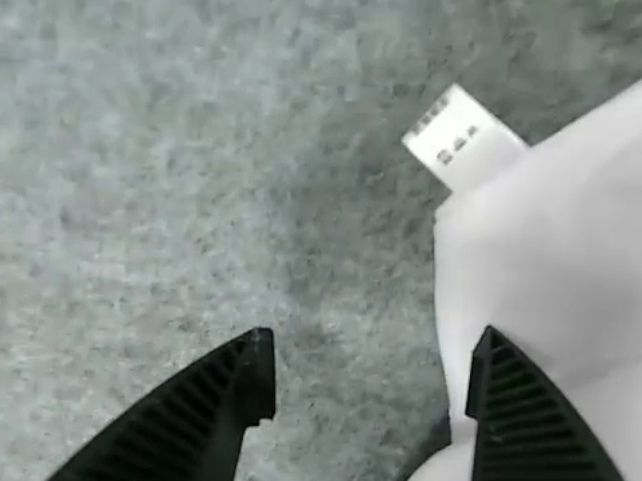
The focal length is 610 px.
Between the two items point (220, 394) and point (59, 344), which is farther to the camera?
point (59, 344)

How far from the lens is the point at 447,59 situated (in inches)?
4.47

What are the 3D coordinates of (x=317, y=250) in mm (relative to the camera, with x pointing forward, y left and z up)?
(129, 1, -2)

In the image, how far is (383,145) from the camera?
0.120 meters

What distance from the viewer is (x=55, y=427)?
0.481 ft

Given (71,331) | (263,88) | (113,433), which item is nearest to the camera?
(113,433)

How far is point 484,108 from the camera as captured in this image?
0.385 feet

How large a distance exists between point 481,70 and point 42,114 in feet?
0.273

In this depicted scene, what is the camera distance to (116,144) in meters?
0.118

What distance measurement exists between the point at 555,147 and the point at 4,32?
0.104m

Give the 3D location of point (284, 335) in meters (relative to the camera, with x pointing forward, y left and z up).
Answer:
(0.137, 0.008, -0.021)

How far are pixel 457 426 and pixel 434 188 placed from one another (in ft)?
0.198

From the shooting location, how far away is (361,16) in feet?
0.361

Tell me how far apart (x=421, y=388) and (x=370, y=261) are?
0.117 ft

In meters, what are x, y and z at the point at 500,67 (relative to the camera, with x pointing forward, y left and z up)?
(0.114, -0.033, 0.032)

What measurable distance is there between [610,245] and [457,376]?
4.3 cm

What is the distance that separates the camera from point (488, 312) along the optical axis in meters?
0.129

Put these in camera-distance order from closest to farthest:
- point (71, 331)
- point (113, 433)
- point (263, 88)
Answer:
1. point (113, 433)
2. point (263, 88)
3. point (71, 331)

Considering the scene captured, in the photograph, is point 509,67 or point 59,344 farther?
point 59,344

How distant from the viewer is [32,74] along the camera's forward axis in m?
0.112

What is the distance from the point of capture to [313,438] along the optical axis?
0.492 ft

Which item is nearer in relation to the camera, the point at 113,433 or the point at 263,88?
the point at 113,433
